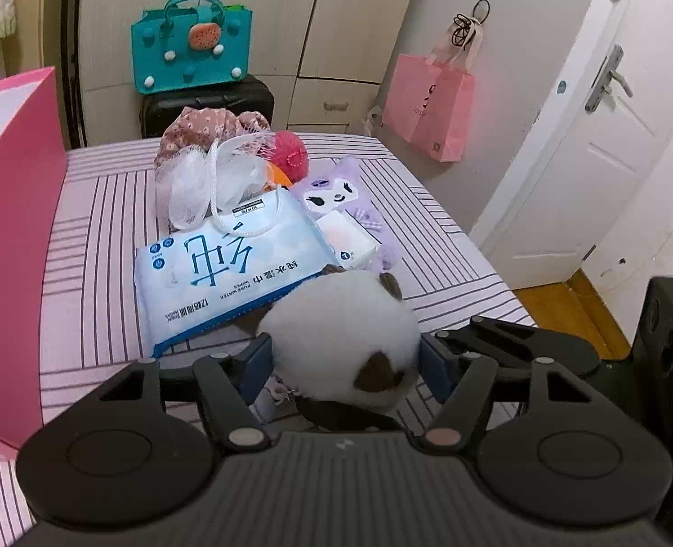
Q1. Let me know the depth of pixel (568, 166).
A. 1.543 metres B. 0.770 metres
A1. B

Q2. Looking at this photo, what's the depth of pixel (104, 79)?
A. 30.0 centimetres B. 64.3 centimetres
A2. B

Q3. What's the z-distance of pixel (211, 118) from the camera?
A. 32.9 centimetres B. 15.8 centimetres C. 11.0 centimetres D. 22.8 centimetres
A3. D

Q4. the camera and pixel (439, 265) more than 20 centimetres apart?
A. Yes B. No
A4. A

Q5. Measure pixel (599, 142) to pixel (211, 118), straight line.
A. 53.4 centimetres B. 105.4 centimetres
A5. B

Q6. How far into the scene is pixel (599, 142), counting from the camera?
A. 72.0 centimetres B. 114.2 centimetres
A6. A

